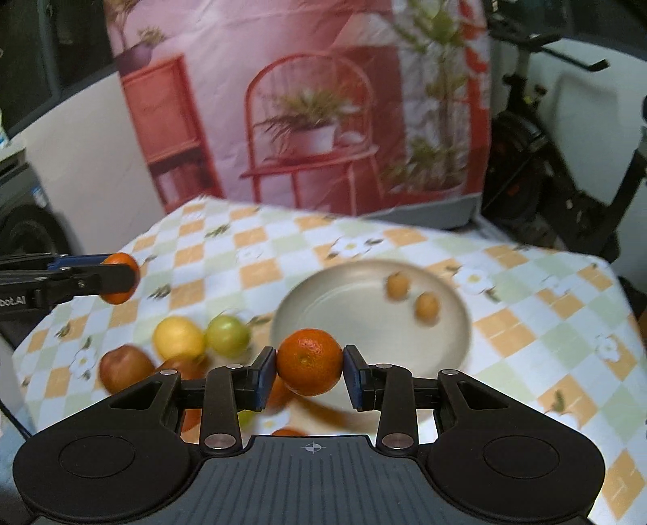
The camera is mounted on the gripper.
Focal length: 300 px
Gust hitting the lemon on its centre-facing side: would it move right or left in the photo? Answer: left
If you kept only the pixel columns with index below width / 2, would the lemon still be visible? Answer: yes
